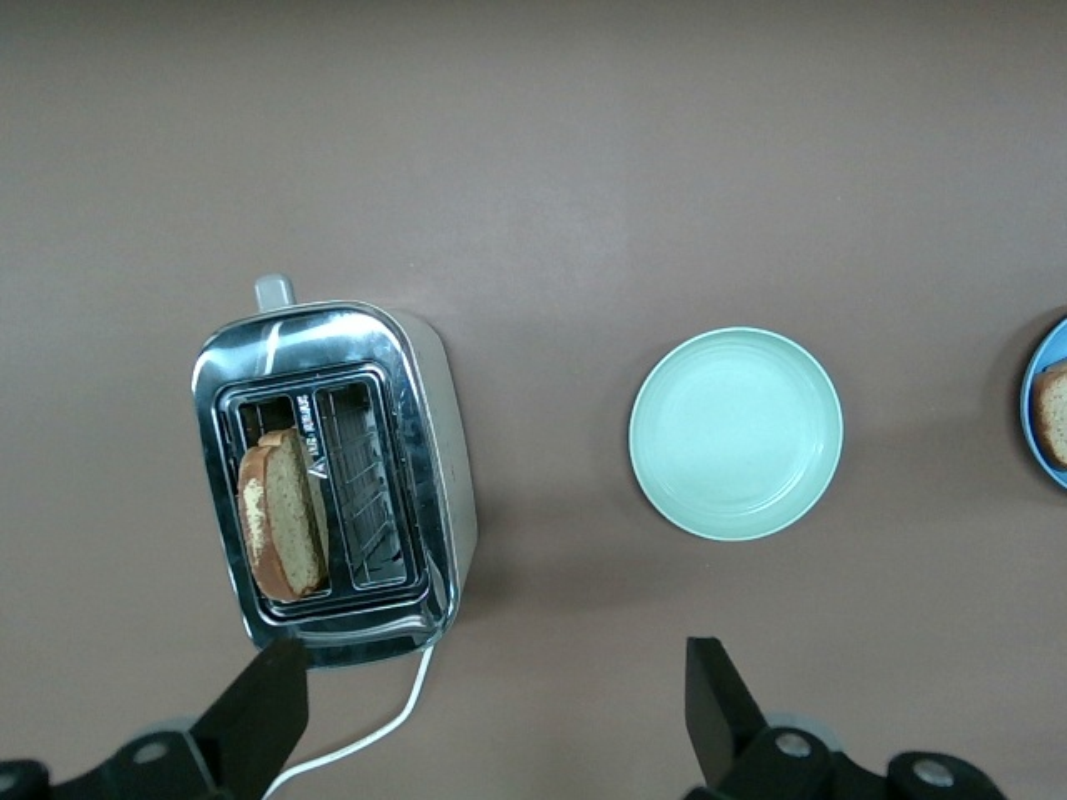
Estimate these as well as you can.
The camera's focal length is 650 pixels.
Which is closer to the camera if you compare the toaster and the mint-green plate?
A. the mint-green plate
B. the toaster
B
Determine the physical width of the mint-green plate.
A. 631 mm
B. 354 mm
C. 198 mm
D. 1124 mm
C
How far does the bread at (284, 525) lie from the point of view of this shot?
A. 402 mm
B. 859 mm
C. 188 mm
A
